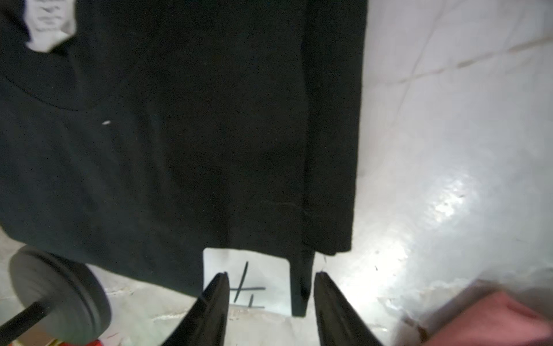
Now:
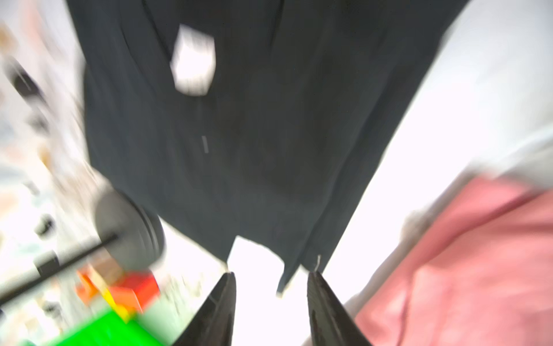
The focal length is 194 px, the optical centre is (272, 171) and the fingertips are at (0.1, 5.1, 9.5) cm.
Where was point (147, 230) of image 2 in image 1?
[78, 295]
